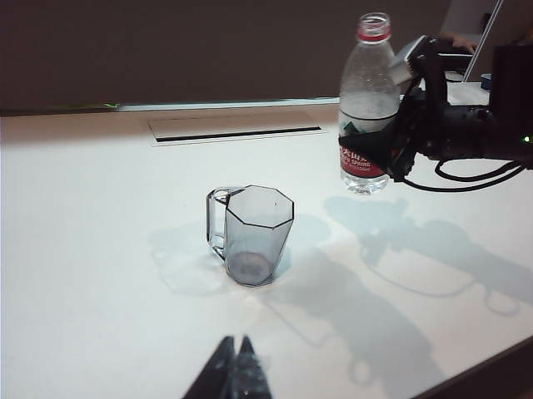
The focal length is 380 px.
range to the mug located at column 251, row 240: 422 millimetres
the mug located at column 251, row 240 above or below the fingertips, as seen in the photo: above
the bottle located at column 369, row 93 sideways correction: 109 millimetres right
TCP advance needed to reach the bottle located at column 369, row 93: 350 millimetres
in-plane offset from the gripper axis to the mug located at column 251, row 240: 19 millimetres left and 165 millimetres down
